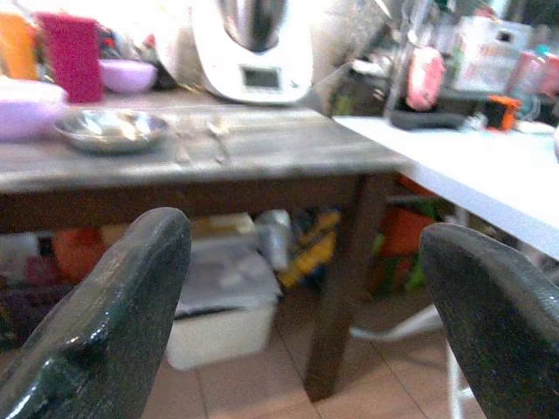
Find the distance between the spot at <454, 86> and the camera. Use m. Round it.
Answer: I'd estimate 0.98 m.
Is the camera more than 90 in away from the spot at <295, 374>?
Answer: No.
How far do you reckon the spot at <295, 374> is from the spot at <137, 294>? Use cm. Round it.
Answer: About 106 cm.
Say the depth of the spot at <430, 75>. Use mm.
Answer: Its depth is about 861 mm.
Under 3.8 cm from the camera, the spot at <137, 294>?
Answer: No.
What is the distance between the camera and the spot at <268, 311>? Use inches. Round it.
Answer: Close to 40 in.
